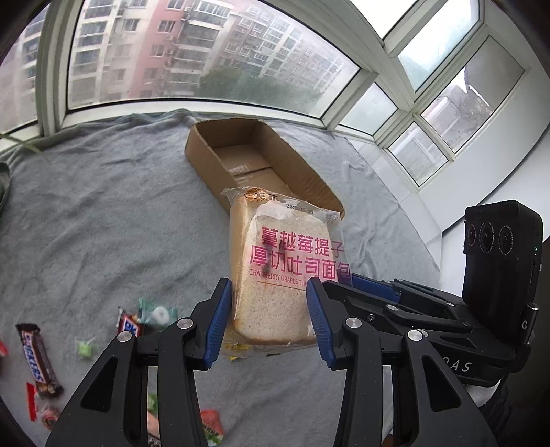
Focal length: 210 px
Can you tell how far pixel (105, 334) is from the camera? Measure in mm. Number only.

141

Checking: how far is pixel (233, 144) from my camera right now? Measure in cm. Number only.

39.4

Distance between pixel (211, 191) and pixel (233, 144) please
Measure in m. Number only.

0.143

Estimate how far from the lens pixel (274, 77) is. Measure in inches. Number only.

18.3

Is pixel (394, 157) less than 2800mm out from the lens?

yes

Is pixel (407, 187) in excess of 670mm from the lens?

yes

